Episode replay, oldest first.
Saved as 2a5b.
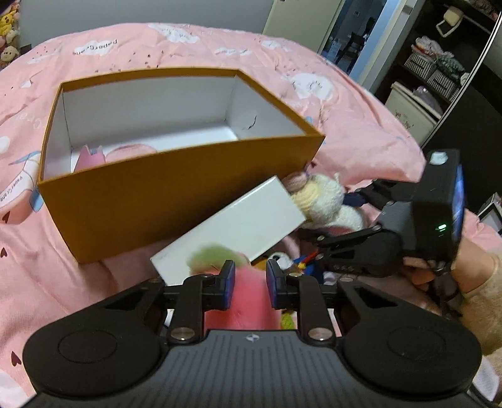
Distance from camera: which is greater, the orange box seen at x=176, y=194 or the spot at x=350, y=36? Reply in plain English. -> Of the orange box seen at x=176, y=194 and the spot at x=350, y=36, the one farther from the camera is the spot at x=350, y=36.
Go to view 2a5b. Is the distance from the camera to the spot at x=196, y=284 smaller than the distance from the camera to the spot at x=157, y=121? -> Yes.
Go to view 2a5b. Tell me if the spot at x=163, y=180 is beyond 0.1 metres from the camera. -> Yes.
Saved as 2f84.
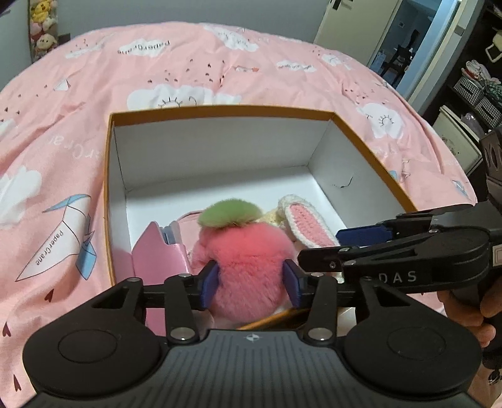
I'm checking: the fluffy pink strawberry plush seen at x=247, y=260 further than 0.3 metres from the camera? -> No.
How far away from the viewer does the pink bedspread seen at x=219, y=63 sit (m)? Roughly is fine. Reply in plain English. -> The pink bedspread seen at x=219, y=63 lies at roughly 0.55 metres from the camera.
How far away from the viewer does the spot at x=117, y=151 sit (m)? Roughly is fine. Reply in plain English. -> The image puts the spot at x=117, y=151 at a depth of 0.22 metres.
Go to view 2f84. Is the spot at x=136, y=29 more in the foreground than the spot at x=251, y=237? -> No.
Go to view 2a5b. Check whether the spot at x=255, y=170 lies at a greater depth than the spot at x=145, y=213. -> Yes.
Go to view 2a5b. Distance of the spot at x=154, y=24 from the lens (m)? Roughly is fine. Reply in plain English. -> The z-distance from the camera to the spot at x=154, y=24 is 0.71 metres.
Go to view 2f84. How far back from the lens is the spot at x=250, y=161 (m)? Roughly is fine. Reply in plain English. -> Measured from the camera, the spot at x=250, y=161 is 0.33 metres away.
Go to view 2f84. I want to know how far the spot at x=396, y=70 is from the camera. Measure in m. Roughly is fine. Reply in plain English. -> Relative to the camera, the spot at x=396, y=70 sits at a depth of 3.29 metres.
